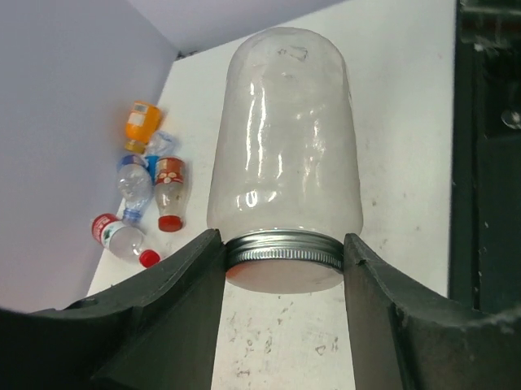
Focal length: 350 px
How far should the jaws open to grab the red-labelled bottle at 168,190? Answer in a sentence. Measured across, the red-labelled bottle at 168,190 comes to 0.052 m.
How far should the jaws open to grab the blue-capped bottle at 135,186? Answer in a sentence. Measured across, the blue-capped bottle at 135,186 comes to 0.065 m.
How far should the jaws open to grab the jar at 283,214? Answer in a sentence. Measured across, the jar at 283,214 comes to 0.064 m.
